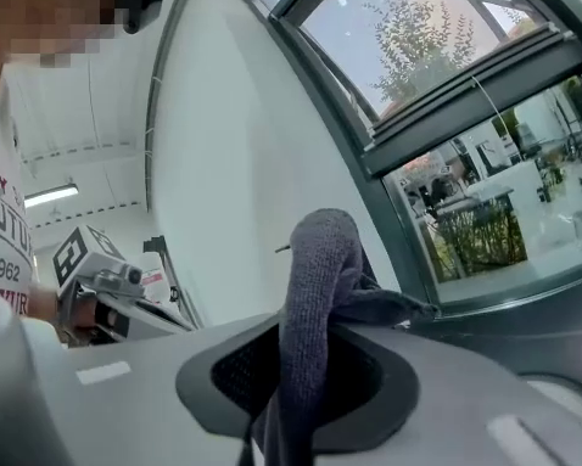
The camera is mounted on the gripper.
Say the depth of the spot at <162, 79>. 1206 mm
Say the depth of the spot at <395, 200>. 534 mm
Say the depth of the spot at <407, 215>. 538 mm
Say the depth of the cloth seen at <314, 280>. 77 mm
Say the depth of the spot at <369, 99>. 491 mm
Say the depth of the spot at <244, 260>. 607 mm
